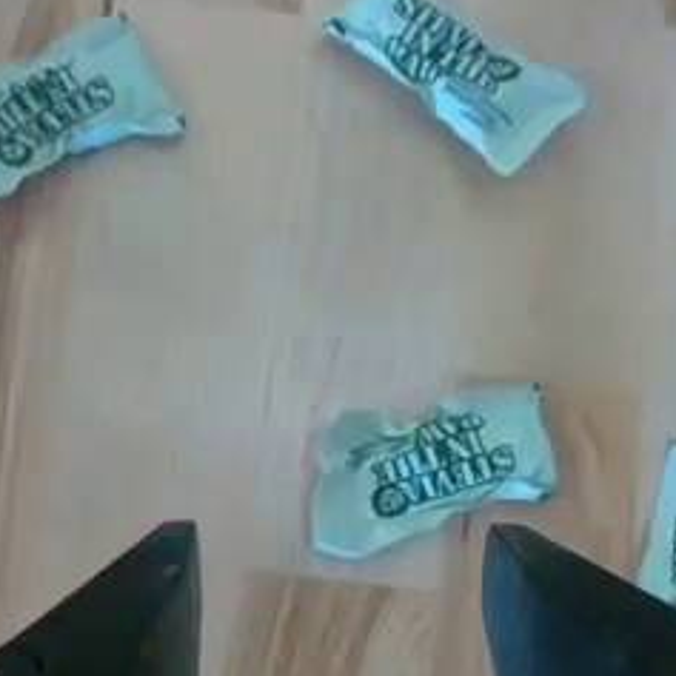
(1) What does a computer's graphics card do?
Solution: It processes and renders the images that appear on the screen.
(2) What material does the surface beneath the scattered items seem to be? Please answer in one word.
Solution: Wood
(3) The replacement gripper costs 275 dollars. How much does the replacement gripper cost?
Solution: 275 dollars
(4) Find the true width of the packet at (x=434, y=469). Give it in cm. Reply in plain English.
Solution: About 2.5 cm across.
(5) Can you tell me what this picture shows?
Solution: Several pale green packets with dark lettering lie scattered on a light wooden surface, with two dark gripper fingers at the bottom edge.
